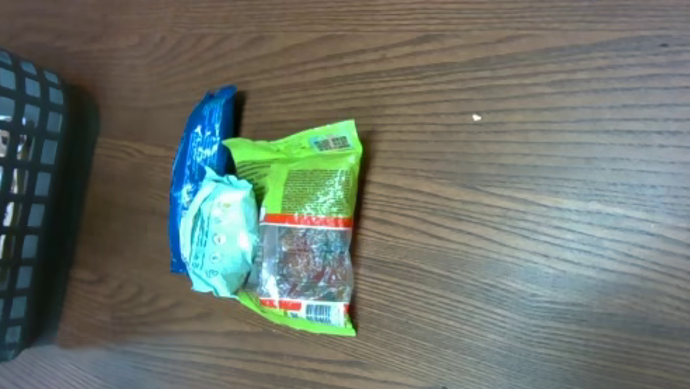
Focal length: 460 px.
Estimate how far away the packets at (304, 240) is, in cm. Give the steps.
Actual size ≈ 17.2 cm
Edge pixels: (292, 135), (315, 332)
Apparent size = √((315 − 292)² + (332 − 135)²) = 198 px
Distance from the camera = focal length × actual size / apparent size = 460 × 17.2 / 198 = 40.0 cm
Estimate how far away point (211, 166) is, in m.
0.433
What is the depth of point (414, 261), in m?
0.379
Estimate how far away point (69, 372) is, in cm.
56.2
